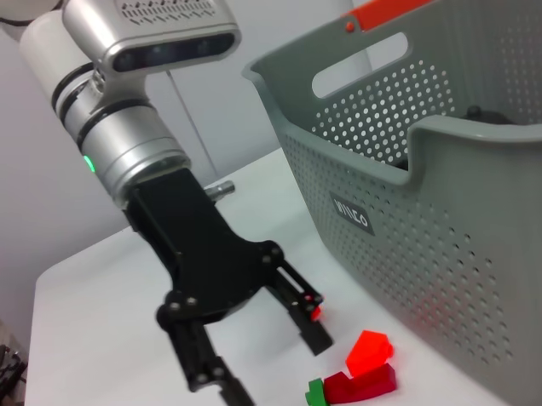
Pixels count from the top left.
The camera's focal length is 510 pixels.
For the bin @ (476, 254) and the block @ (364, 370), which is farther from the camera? Probably the block.
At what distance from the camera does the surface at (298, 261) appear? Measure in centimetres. 49.9 centimetres, roughly.
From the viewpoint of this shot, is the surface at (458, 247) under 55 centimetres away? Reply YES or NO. YES
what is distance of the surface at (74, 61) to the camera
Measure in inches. The camera is 13.0 inches from the surface at (74, 61).
